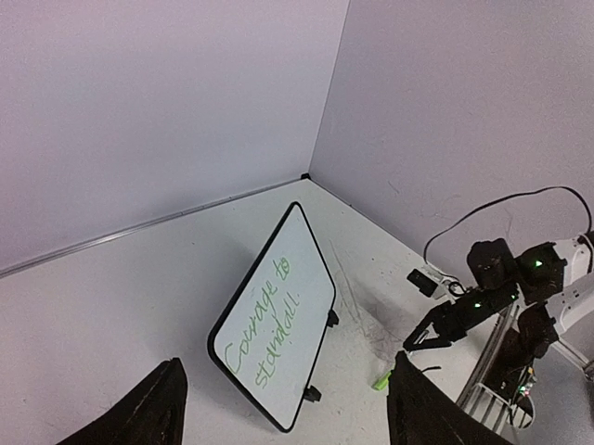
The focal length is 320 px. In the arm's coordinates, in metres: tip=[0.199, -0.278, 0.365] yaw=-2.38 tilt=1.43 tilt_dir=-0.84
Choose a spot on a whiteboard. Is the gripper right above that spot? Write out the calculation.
Whiteboard: pixel (264, 340)
Spot straight below the gripper: below the image
Offset right in the image ≈ 0.018 m
Offset up in the image ≈ 0.165 m
Image right, in the arm's axes = (cos(yaw), sin(yaw)) = (cos(-2.38), sin(-2.38)) = (-0.724, -0.690)
Image up, in the arm's axes = (-sin(yaw), cos(yaw)) = (0.690, -0.724)
Move = offset right × image right + offset up × image up = 0.018 × (-0.724, -0.690) + 0.165 × (0.690, -0.724) = (0.101, -0.132) m
Goal = tip + move = (0.199, -0.278) + (0.101, -0.132) = (0.300, -0.410) m
Length of the move = √(0.101² + (-0.132)²) = 0.166 m
Lined up (within 0.02 m)? 0.166 ≥ 0.02, so no
